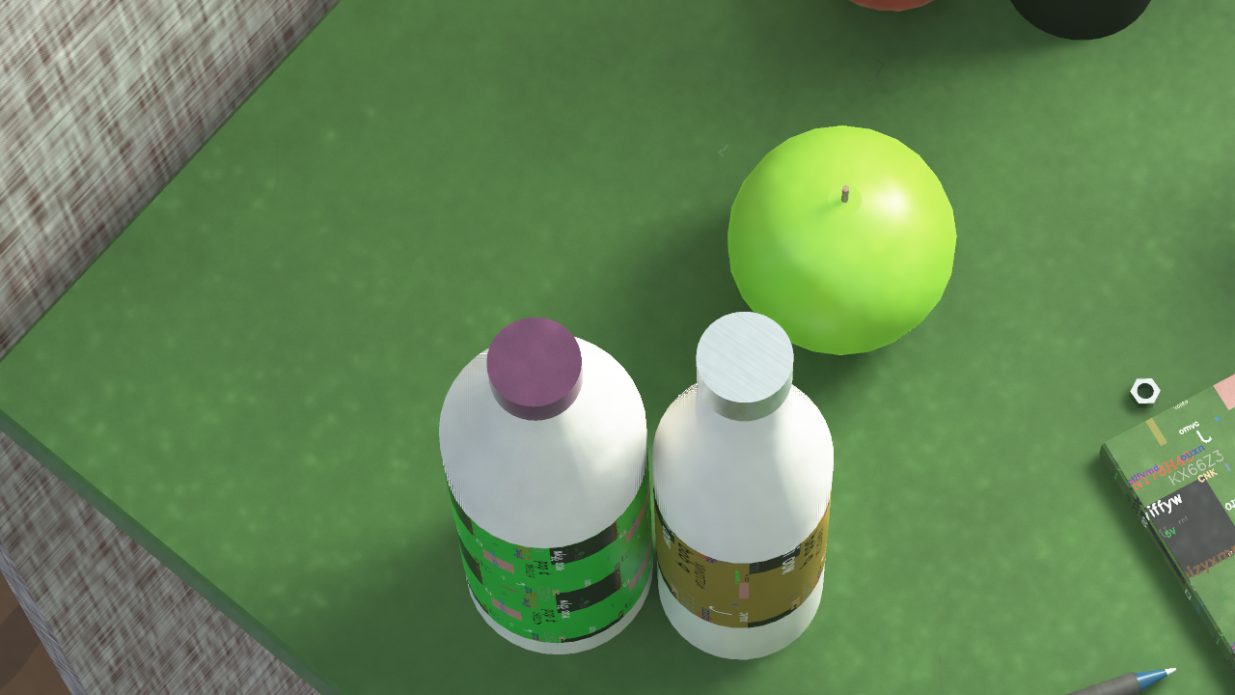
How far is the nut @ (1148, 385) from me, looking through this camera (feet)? 4.7 ft
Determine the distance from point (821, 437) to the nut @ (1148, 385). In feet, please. 0.7 ft
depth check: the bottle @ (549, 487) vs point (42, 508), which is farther point (42, 508)
